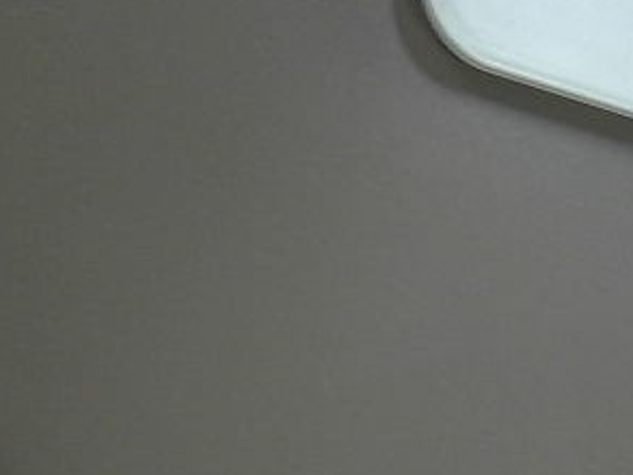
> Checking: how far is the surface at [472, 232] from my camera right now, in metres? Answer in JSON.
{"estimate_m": 0.389}
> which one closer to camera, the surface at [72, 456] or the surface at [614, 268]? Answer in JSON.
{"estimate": "surface at [72, 456]"}
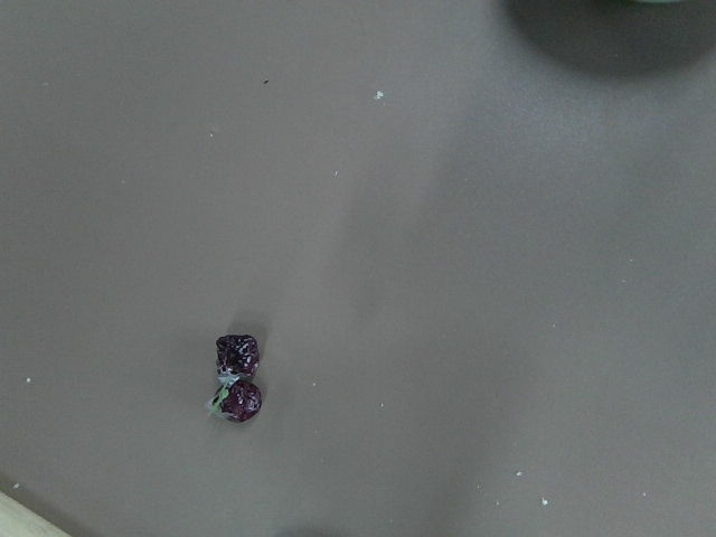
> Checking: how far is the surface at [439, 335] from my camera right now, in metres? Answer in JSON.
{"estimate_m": 0.295}
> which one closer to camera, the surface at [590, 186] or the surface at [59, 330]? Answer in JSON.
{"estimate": "surface at [590, 186]"}
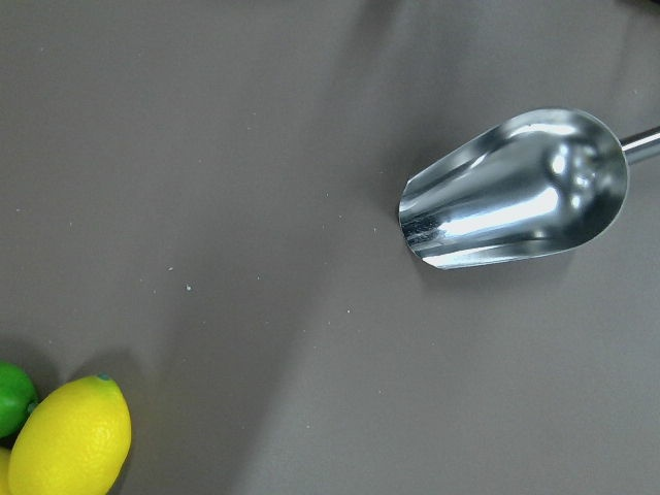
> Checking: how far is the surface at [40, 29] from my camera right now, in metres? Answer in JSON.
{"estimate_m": 0.366}
